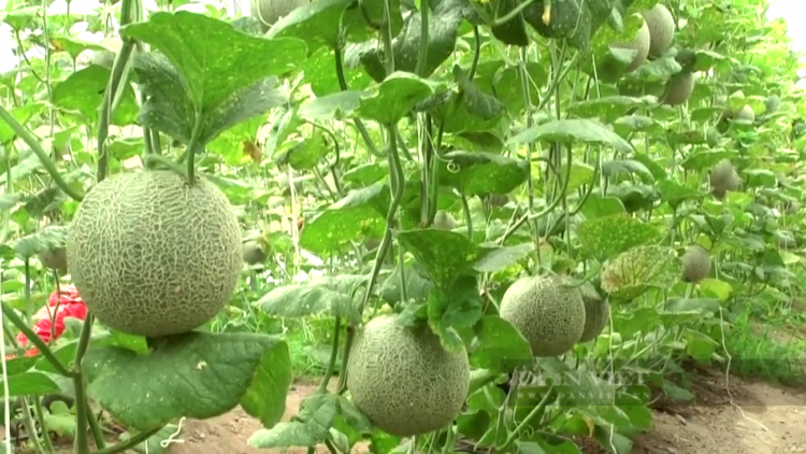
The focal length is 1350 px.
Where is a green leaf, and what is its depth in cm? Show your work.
Location: (193, 379)
Edges: (88, 387), (290, 372)
Size in the image = √((290 - 88)² + (387 - 372)²) = 203 px
True size ≈ 18.4 cm
Distance from the camera = focal length · true size / size in the image = 1350 · 18.4 / 203 = 122.4 cm
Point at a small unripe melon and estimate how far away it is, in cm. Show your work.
Location: (155, 252)
Edges: (67, 247), (241, 256)
Size in the image = √((241 - 67)² + (256 - 247)²) = 174 px
True size ≈ 15.3 cm
Distance from the camera = focal length · true size / size in the image = 1350 · 15.3 / 174 = 118.7 cm
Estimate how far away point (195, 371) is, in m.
1.22
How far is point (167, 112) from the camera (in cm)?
120.0
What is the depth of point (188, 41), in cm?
113.5
